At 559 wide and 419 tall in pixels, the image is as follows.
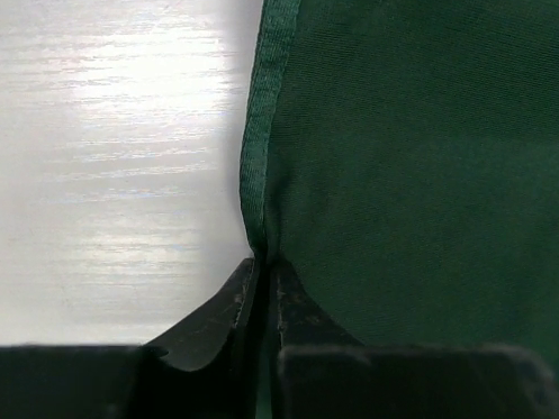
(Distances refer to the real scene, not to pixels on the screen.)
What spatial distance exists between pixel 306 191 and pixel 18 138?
0.090m

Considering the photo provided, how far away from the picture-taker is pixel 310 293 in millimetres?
152

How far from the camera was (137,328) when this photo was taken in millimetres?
159

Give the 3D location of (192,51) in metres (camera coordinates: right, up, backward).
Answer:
(-0.025, 0.046, -0.128)

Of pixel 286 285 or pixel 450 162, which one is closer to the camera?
pixel 286 285

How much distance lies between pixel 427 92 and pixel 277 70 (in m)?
0.045

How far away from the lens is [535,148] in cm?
13.7

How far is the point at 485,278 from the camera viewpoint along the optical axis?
0.150 meters

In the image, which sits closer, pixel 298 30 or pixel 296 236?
pixel 298 30

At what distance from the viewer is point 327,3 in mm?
121

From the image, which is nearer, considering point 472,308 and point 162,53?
point 162,53

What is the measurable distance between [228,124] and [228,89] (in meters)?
0.010

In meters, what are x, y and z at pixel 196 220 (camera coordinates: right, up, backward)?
(-0.027, -0.004, -0.145)

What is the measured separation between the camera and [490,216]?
0.143m

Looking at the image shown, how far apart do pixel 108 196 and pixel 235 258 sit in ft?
0.151

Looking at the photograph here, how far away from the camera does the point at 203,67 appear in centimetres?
13.0

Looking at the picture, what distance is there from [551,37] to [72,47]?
5.42 inches

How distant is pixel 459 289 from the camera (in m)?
0.152

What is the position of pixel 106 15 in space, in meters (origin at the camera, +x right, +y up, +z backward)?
(-0.049, 0.055, -0.125)

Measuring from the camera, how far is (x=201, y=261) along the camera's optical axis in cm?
15.0
